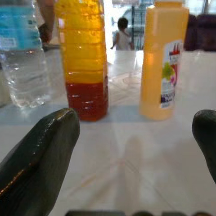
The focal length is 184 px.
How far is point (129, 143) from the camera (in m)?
0.22
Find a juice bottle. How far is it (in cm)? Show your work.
Location: (83, 59)
Edge pixels: (62, 61), (106, 58)
Size in pixels = sqrt((106 - 62)^2 + (61 - 58)^2) = 44 px
True size ≈ 5.7 cm
Depth = focal length * true size / size in pixels = 184 * 5.7 / 44 = 23.8 cm
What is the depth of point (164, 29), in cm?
22.6
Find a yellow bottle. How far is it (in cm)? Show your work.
Location: (163, 59)
Edge pixels: (143, 57), (180, 60)
Size in pixels = sqrt((180 - 143)^2 + (60 - 57)^2) = 37 px
True size ≈ 5.0 cm
Depth = focal length * true size / size in pixels = 184 * 5.0 / 37 = 24.9 cm
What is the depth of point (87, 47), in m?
0.23
